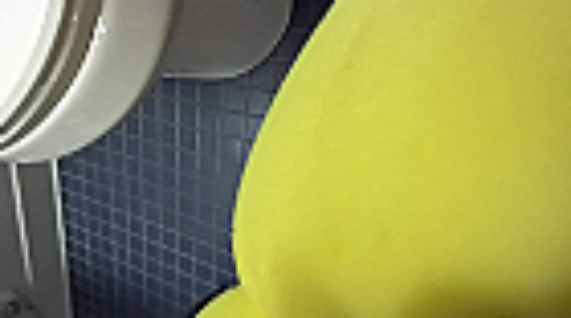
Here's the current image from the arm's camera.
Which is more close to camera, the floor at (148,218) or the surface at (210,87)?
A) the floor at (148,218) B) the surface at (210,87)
B

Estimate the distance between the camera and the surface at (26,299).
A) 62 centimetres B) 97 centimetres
B

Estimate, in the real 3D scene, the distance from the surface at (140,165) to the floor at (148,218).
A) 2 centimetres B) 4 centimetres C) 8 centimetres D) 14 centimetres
D

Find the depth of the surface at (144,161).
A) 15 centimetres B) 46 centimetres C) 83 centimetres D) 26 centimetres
C

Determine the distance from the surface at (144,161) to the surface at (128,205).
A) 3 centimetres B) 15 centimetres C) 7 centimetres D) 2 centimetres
B

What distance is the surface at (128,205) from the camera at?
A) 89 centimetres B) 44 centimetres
A

